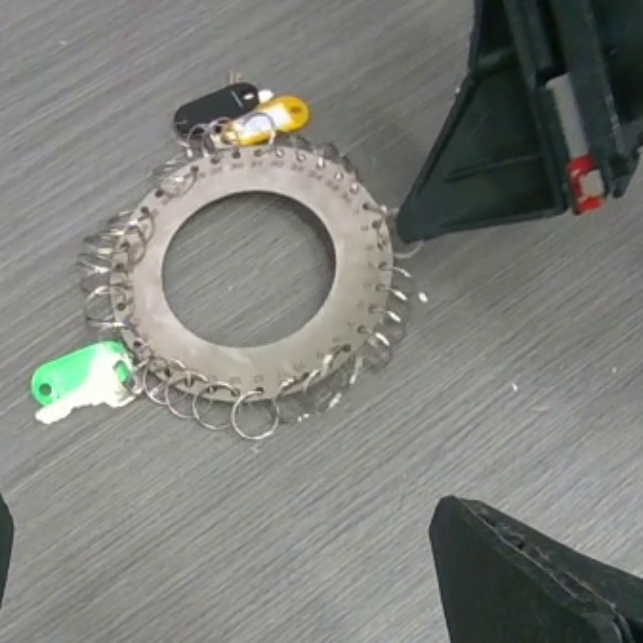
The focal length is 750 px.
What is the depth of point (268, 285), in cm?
37.3
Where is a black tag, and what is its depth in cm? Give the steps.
Location: (212, 107)
Edges: (172, 127), (258, 90)
Size in the image = sqrt((258 - 172)^2 + (127 - 90)^2) = 94 px
Physical size: about 5.1 cm
Distance from the camera = focal length * physical size / size in the image = 750 * 5.1 / 94 = 40.7 cm
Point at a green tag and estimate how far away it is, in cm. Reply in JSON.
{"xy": [84, 376], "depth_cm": 35.5}
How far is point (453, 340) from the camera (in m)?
0.361
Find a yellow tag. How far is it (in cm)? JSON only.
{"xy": [273, 115], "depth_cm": 39.9}
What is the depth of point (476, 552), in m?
0.125
